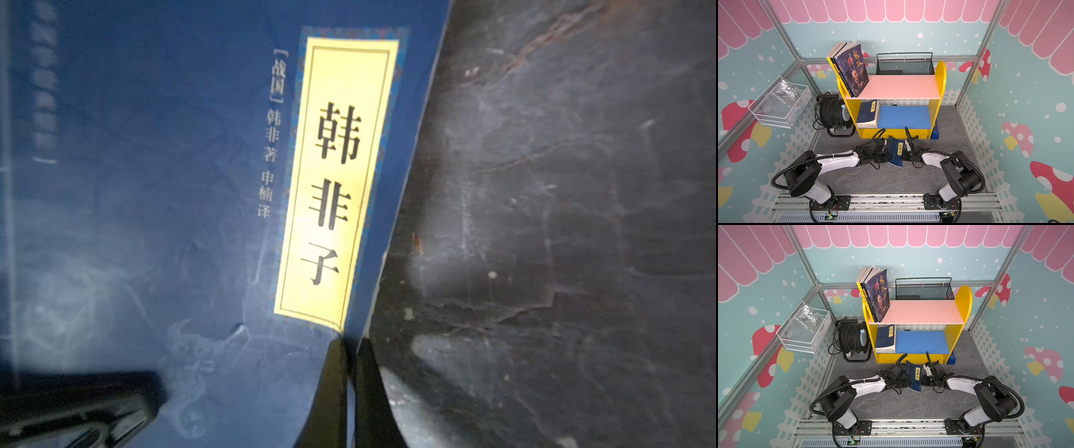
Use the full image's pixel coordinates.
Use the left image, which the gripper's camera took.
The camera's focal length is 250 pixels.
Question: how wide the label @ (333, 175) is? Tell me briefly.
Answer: Around 2.8 cm, I'd say.

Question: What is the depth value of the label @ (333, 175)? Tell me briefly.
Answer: 8.5 cm from the camera.

